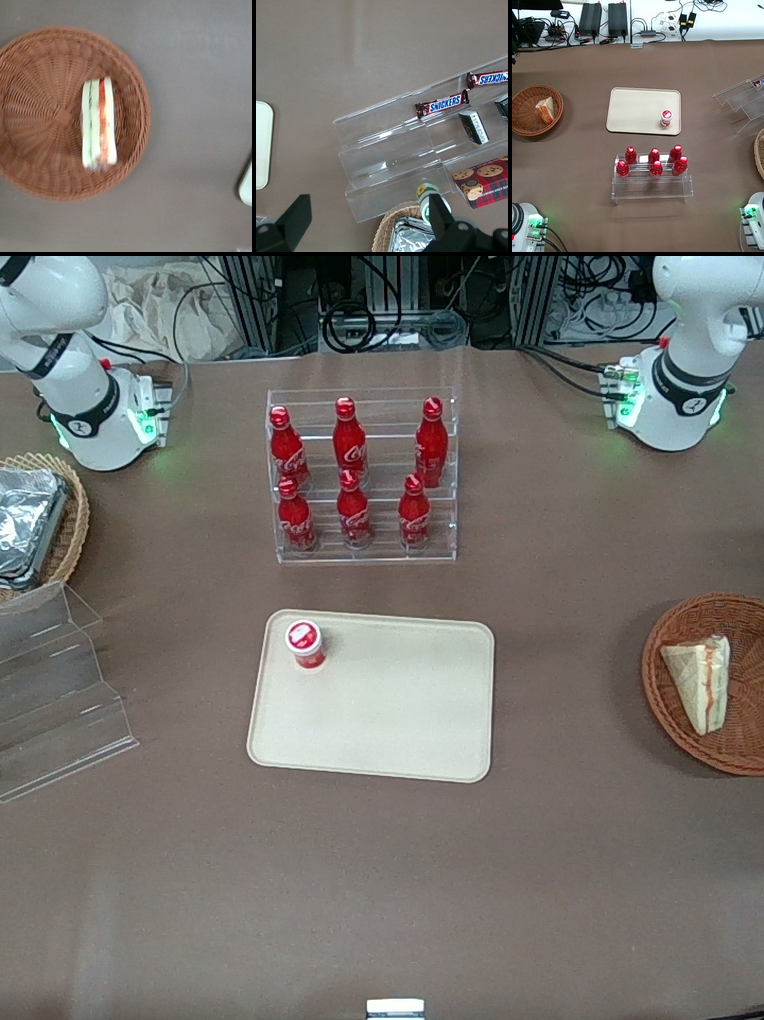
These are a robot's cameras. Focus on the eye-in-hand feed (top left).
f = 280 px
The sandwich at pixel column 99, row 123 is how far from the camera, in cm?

Roughly 41.6 centimeters

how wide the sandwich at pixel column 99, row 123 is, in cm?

Roughly 4.9 centimeters

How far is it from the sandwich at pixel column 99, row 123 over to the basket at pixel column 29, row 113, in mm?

Roughly 145 millimeters

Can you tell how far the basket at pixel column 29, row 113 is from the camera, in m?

Roughly 0.489 meters

